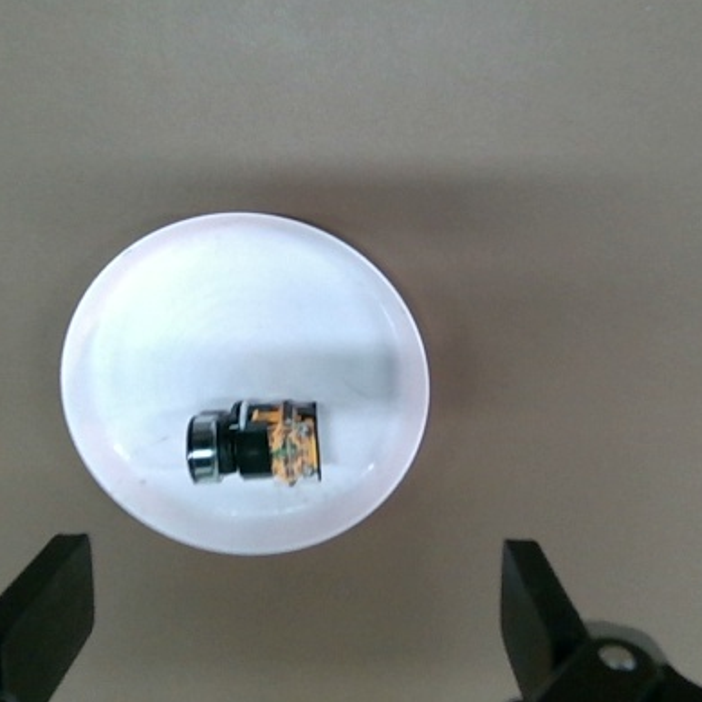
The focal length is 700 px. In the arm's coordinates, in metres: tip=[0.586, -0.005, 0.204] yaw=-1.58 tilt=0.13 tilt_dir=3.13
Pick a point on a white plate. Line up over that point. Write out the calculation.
White plate: pixel (230, 307)
Where the gripper would land: (323, 323)
Gap right in the picture ≈ -0.047 m
Gap up in the picture ≈ 0.009 m
Picture right, in the arm's axes = (cos(yaw), sin(yaw)) = (cos(-1.58), sin(-1.58)) = (-0.009, -1.000)
Picture up, in the arm's axes = (-sin(yaw), cos(yaw)) = (1.000, -0.009)
Move = gap right × picture right + gap up × picture up = -0.047 × (-0.009, -1.000) + 0.009 × (1.000, -0.009) = (0.009, 0.047) m
Goal = tip + move = (0.586, -0.005) + (0.009, 0.047) = (0.595, 0.042) m
Distance to move = √(0.009² + 0.047²) = 0.048 m
Lined up before the move (within 0.02 m)? 0.048 ≥ 0.02, so no
